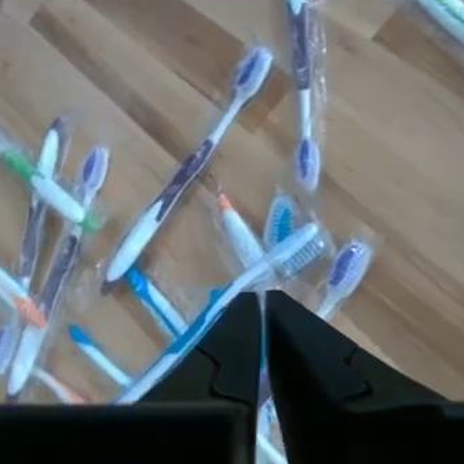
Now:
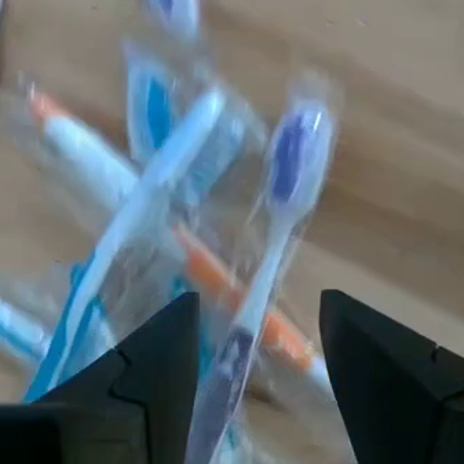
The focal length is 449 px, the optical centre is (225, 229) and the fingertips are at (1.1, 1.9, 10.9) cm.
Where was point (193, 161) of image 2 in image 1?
[295, 253]
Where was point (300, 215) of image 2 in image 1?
[341, 296]
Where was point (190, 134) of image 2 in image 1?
[298, 240]
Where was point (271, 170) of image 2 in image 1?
[332, 269]
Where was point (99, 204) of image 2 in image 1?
[240, 261]
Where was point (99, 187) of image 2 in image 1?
[242, 253]
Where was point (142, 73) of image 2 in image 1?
[280, 202]
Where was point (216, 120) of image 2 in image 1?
[313, 237]
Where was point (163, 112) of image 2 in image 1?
[286, 224]
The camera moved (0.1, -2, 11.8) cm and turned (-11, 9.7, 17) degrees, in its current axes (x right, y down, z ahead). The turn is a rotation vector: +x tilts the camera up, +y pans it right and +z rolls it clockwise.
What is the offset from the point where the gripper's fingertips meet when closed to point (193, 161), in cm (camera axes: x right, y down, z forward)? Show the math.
Match in image 1: (295, 253)
Lens distortion: small
With the camera's turn undone = (295, 253) rotated by (11, -9.7, -17) degrees = (211, 157)
Parallax in x = 211 − 193 = 18 px
Pixels from centre = 211 − 225 = -14 px
Depth = (focal length × move right − pixels from centre × move ahead) / parallax = (449 × 0.1 − (-14) × 11.8) / 18 = (44.9 − (-165.2)) / 18 = 210.1 / 18 = 11.7 cm
Right of the camera = (x − centre x) × depth / focal length = (193 − 225) × 11.7 / 449 = -0.8 cm
Down from the camera = (y − centre y) × depth / focal length = (161 − 229) × 11.7 / 449 = -1.8 cm
Offset = (right, down, depth) − fingertips = (-0.8, -1.8, 11.7) − (1.1, 1.9, 10.9) = (-1.9, -3.7, 0.8) cm
Between the fingers? no
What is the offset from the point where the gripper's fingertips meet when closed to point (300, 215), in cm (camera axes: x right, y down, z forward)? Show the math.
Match in image 1: (341, 296)
Lens distortion: small
With the camera's turn undone = (341, 296) rotated by (11, -9.7, -17) degrees = (265, 185)
Parallax in x = 265 − 300 = -35 px
Pixels from centre = 265 − 225 = 40 px
Depth = (focal length × move right − pixels from centre × move ahead) / parallax = (449 × 0.1 − 40 × 11.8) / (-35) = (44.9 − 472) / (-35) = -427.1 / (-35) = 12.2 cm
Right of the camera = (x − centre x) × depth / focal length = (300 − 225) × 12.2 / 449 = 2.0 cm
Down from the camera = (y − centre y) × depth / focal length = (215 − 229) × 12.2 / 449 = -0.4 cm
Offset = (right, down, depth) − fingertips = (2.0, -0.4, 12.2) − (1.1, 1.9, 10.9) = (0.9, -2.3, 1.3) cm
Between the fingers? no
